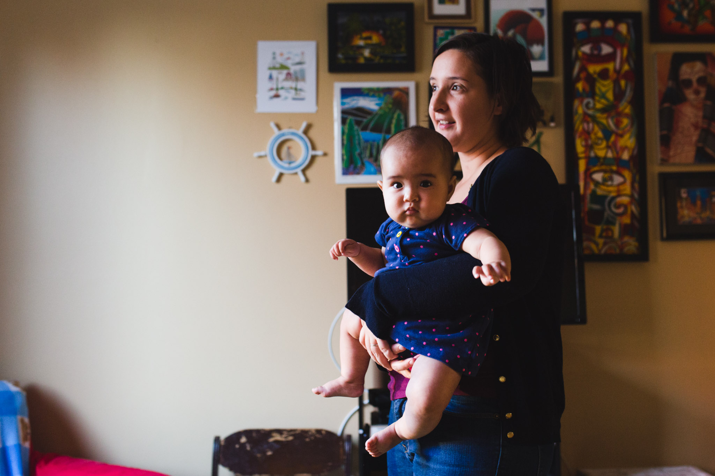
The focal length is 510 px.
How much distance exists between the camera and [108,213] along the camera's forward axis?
260cm

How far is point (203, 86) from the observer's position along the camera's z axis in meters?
2.62

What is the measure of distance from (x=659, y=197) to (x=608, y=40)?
33.5 inches

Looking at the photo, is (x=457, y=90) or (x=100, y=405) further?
(x=100, y=405)

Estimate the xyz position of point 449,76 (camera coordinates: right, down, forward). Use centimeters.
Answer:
(19, -33, 103)

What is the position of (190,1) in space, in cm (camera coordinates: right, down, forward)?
(-86, -123, 264)

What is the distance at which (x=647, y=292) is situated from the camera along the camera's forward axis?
8.48 ft

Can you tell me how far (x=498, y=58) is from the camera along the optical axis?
3.32 feet

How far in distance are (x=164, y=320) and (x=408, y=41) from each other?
1871mm

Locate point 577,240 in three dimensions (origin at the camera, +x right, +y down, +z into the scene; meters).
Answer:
(0.97, 0.01, 2.23)

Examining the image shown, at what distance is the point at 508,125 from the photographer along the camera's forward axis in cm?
104

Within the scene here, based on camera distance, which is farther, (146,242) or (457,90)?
(146,242)

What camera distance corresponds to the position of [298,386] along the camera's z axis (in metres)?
2.55

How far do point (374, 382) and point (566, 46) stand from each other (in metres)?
1.96

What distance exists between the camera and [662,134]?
2.62m

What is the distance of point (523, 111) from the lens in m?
1.05

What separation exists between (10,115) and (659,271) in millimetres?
3425

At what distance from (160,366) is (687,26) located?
3217mm

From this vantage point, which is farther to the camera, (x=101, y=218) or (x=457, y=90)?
(x=101, y=218)

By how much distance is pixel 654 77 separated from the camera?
263 centimetres

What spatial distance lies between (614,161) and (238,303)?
6.69ft
